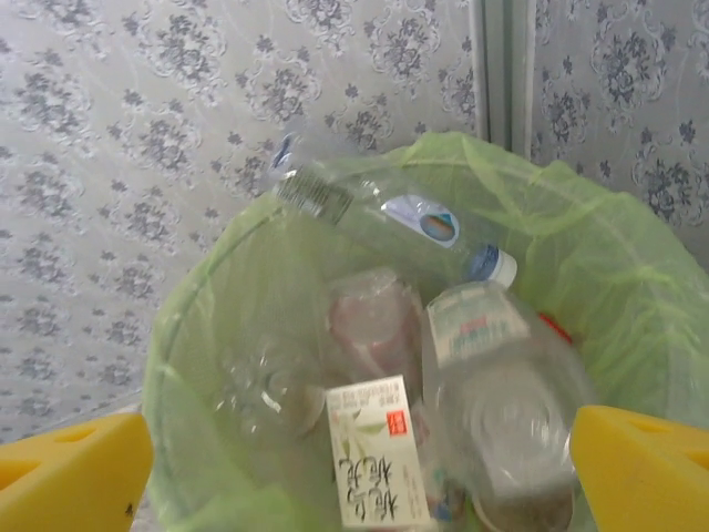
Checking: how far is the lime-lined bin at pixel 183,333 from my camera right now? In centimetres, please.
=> 24.6
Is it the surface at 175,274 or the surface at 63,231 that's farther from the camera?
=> surface at 175,274
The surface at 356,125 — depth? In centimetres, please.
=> 42.2
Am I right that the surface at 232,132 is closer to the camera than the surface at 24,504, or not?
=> No.
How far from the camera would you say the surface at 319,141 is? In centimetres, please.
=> 42.2
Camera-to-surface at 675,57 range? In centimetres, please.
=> 24.6
